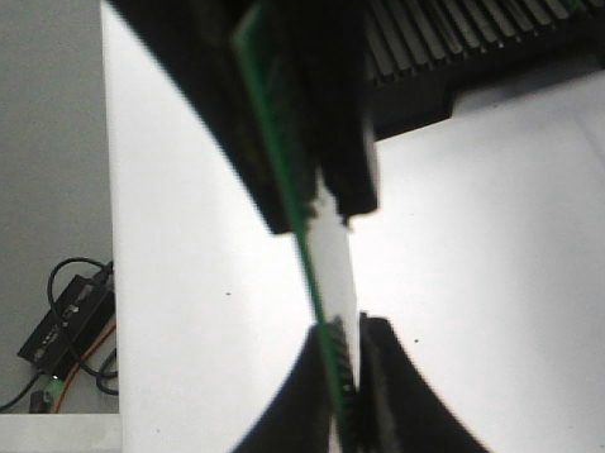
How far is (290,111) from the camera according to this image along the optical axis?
0.275ft

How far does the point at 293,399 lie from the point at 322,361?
1.1cm

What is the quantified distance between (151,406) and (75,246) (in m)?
1.13

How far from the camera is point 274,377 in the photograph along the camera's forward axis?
0.29 metres

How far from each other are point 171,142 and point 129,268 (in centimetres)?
8.3

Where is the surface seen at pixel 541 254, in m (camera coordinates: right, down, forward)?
(0.111, 0.013, 0.285)

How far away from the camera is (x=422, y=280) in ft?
0.96

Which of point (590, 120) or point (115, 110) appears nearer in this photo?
point (590, 120)

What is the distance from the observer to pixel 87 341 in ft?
4.04

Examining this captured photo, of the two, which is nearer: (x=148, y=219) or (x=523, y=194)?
(x=523, y=194)

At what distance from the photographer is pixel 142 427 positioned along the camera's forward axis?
0.29 meters

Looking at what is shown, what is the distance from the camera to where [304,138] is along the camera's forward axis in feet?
0.29

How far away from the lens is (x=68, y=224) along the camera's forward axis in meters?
1.38

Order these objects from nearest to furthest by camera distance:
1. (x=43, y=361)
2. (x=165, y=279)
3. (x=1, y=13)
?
(x=165, y=279) → (x=43, y=361) → (x=1, y=13)

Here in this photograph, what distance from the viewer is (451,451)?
0.07 meters

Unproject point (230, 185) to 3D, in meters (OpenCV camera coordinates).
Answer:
(-0.040, -0.023, 0.348)

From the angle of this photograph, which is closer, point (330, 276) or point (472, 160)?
point (330, 276)

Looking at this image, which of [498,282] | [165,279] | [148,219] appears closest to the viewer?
[498,282]

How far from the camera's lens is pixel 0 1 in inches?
72.01

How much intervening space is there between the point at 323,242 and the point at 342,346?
0.02m

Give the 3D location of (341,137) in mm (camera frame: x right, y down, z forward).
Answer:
(5, -13, 88)

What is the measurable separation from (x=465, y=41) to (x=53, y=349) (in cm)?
110.1

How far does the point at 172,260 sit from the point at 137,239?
0.03 meters
